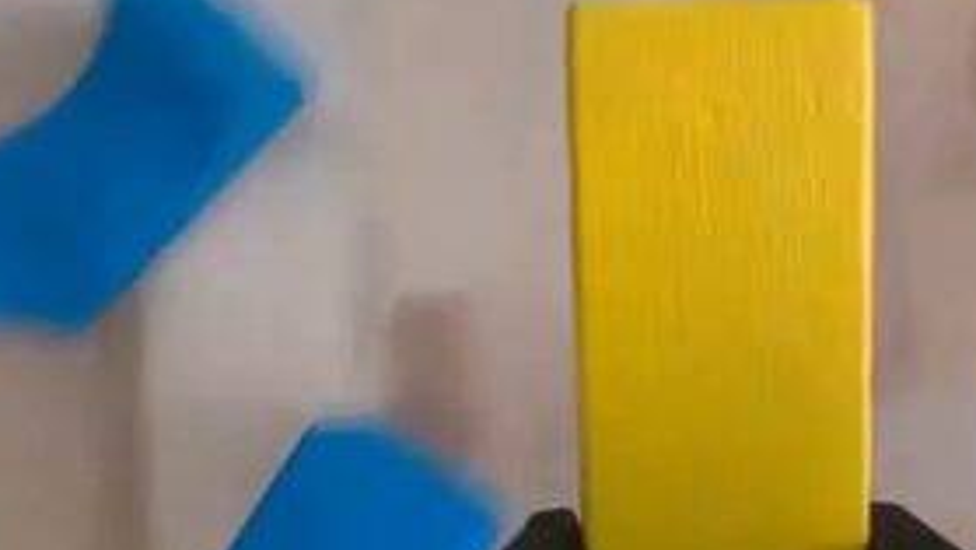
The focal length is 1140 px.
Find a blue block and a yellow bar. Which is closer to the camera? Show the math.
Blue block: at (365, 537), depth ≈ 16.3 cm
Yellow bar: at (725, 120), depth ≈ 8.6 cm
Depths: 8.6 < 16.3
Answer: yellow bar
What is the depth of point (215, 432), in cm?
19.8
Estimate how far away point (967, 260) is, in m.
0.187
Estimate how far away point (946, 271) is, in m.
0.187
